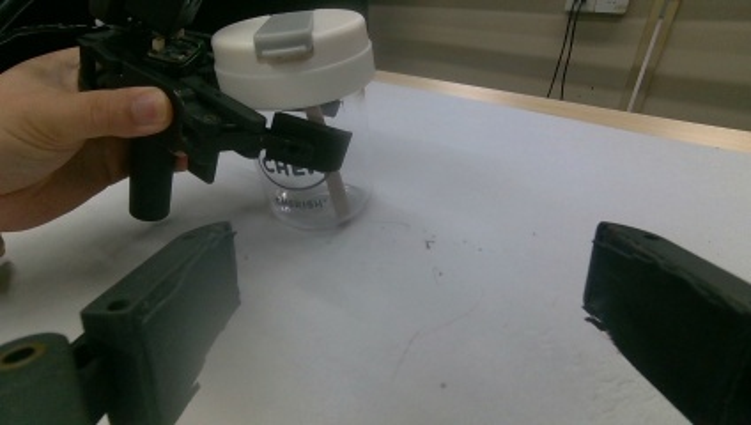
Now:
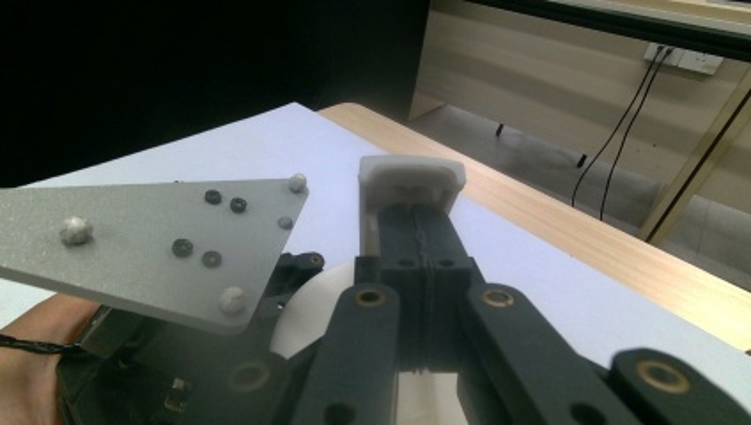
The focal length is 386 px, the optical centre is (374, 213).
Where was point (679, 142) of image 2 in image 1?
[611, 80]
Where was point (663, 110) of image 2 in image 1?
[590, 54]
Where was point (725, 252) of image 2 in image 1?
hidden
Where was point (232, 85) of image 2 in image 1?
hidden
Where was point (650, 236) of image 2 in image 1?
hidden
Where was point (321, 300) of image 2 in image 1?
[249, 26]
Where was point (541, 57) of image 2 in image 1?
[477, 28]
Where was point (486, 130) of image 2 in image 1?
hidden
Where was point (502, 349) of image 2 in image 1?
on the gripper
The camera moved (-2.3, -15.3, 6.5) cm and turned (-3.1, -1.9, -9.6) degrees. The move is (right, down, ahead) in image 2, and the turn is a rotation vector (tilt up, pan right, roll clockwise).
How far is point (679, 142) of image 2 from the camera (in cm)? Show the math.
Same point in image 1: (611, 80)
Lens distortion: small
Without the rotation = (611, 80) rotated by (3.1, 1.9, 9.6) degrees = (655, 98)
Parallax in y = 98 − 142 = -44 px
Pixels from centre = 98 − 213 = -115 px
Depth = (focal length × move down − pixels from centre × move ahead) ÷ parallax = (386 × (-15.3) − (-115) × 6.5) ÷ (-44) = (-5905.8 − (-747.5)) ÷ (-44) = -5158.3 ÷ (-44) = 117.2 cm
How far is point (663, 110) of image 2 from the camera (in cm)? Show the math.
Same point in image 1: (590, 54)
Lens distortion: small
Without the rotation = (590, 54) rotated by (3.1, 1.9, 9.6) degrees = (639, 67)
Parallax in y = 67 − 110 = -43 px
Pixels from centre = 67 − 213 = -146 px
Depth = (focal length × move down − pixels from centre × move ahead) ÷ parallax = (386 × (-15.3) − (-146) × 6.5) ÷ (-43) = (-5905.8 − (-949)) ÷ (-43) = -4956.8 ÷ (-43) = 115.3 cm
